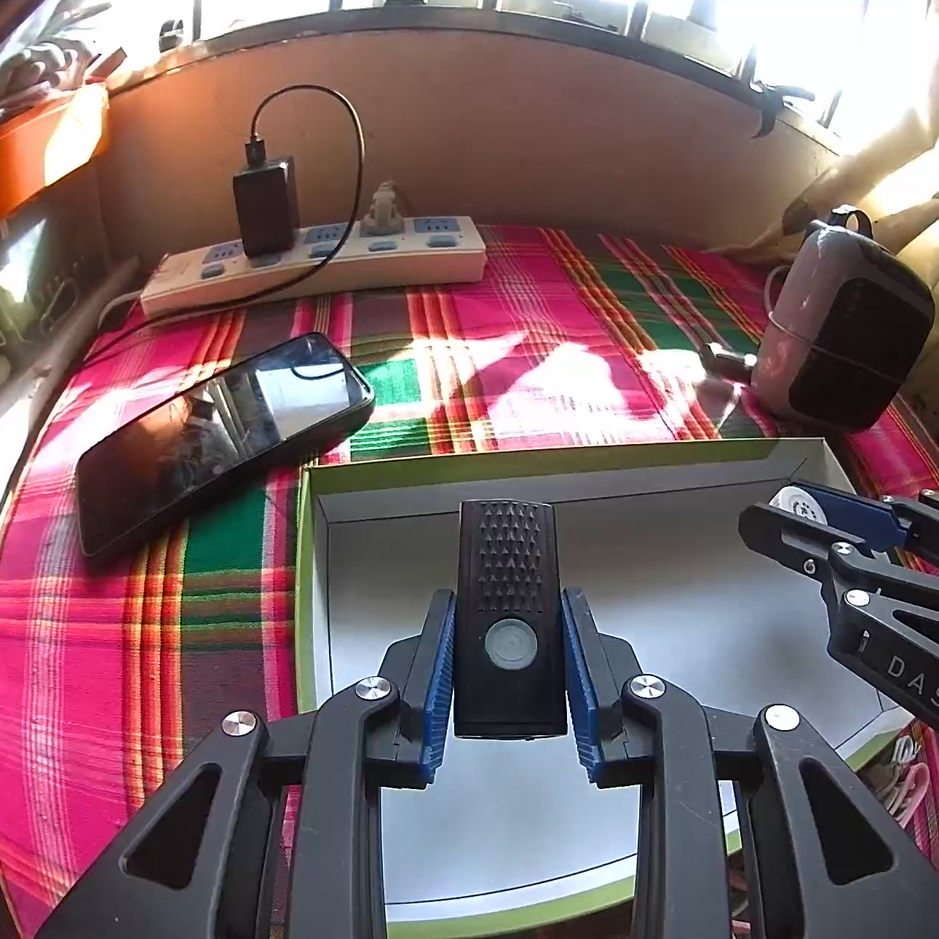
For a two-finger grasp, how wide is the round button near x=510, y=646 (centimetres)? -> 1.3
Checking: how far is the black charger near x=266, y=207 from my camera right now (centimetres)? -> 22.0
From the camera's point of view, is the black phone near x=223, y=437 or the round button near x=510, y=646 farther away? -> black phone
